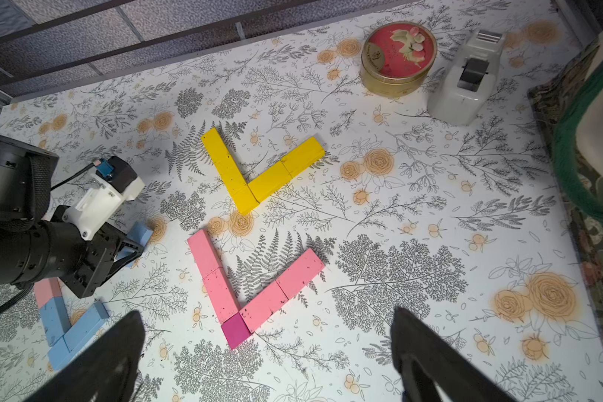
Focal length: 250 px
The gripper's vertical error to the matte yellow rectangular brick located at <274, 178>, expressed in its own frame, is 7.7 centimeters down.
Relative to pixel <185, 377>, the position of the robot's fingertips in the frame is higher.
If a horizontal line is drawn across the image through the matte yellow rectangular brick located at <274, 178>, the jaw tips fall below it.
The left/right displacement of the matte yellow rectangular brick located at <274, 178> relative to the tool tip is 1.2 centimeters right.
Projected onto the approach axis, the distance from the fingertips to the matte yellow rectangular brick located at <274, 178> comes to 27.6 centimeters.
